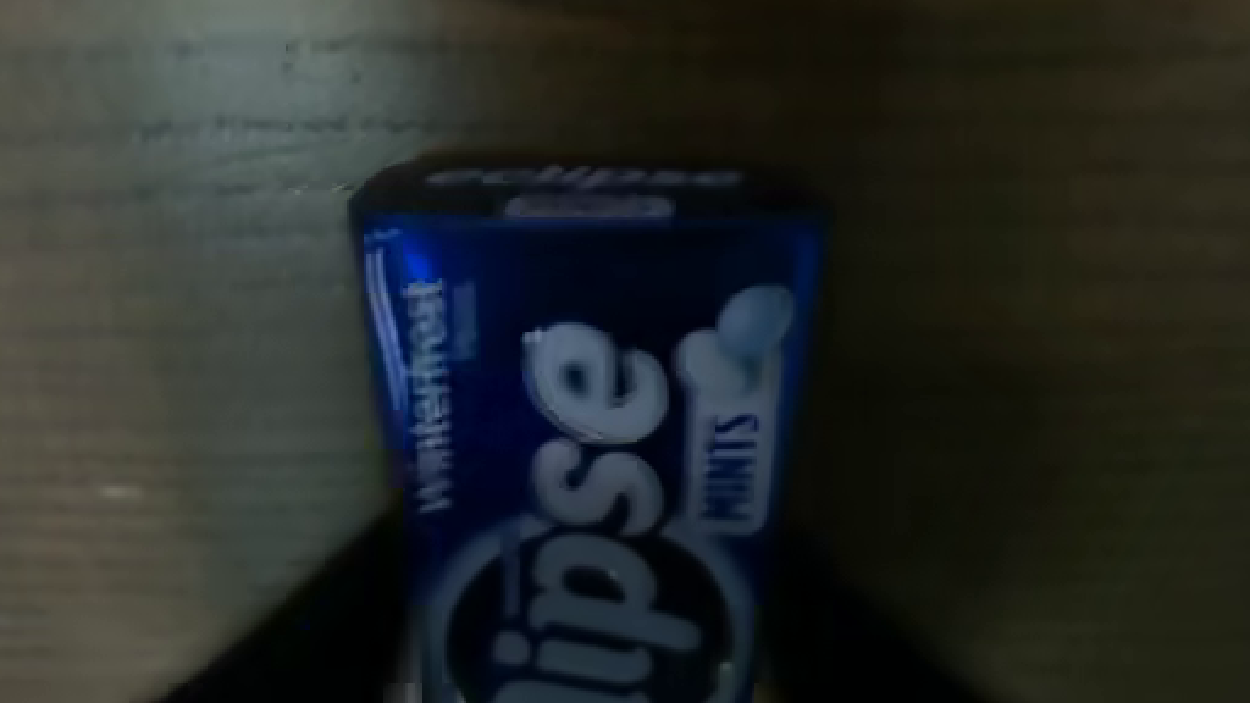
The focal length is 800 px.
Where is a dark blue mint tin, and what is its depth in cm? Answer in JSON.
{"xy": [589, 291], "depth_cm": 6.6}
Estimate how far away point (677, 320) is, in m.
0.066
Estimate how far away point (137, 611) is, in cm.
10.1
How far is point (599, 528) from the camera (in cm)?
7.1
